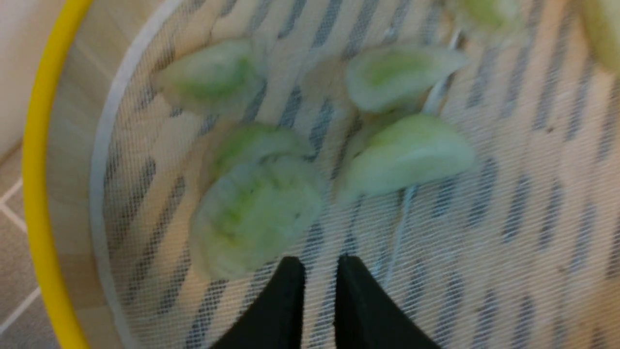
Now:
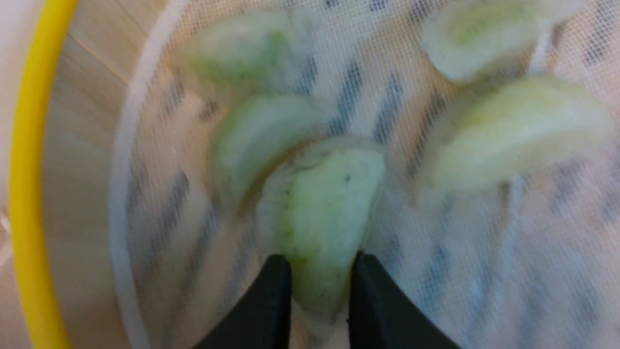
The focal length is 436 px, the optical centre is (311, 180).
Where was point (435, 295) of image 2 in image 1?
hidden
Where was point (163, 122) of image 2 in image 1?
[139, 116]
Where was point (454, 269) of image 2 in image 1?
[357, 250]
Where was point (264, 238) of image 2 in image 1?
[214, 214]
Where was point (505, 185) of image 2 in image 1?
[402, 191]
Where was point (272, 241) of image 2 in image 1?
[221, 217]
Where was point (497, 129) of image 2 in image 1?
[393, 149]
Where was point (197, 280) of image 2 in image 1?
[156, 245]
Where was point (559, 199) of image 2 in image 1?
[438, 205]
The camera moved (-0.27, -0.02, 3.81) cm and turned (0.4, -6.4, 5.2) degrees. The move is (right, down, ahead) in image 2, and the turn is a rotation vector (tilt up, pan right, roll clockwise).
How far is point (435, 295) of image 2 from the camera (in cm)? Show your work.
In image 1: hidden, so can't triangulate
Depth by eye ≈ 12.7 cm
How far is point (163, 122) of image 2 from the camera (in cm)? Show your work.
In image 1: (139, 116)
Lens distortion: small
With the camera's turn undone = (139, 116) rotated by (-0.4, 6.4, -5.2) degrees = (189, 135)
Disparity in x = 189 − 163 = 26 px
Pixels from centre = 189 − 311 = -122 px
Depth = (focal length × move right − pixels from centre × move ahead) / disparity = (436 × (-0.27) − (-122) × 3.81) / 26 = (-117.72 − (-464.82)) / 26 = 347.1 / 26 = 13.4 cm
